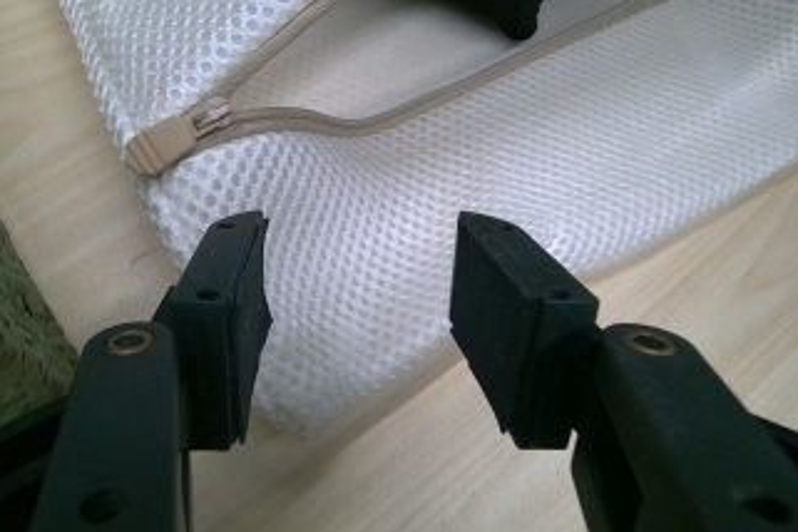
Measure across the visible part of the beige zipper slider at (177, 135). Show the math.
True span ≈ 2.6 cm
Opposite edges: (132, 165), (228, 102)
Apparent span = √((228 - 132)² + (165 - 102)²) = 115 px
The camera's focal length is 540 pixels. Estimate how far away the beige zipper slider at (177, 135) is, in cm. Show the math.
Distance = focal length · true span / apparent span = 540 · 2.6 / 115 = 12.2 cm
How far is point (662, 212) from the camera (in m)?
0.181
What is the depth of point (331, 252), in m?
0.144
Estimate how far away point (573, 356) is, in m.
0.076
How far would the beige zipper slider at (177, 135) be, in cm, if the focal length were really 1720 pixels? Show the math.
Distance = focal length · true span / apparent span = 1720 · 2.6 / 115 = 38.9 cm
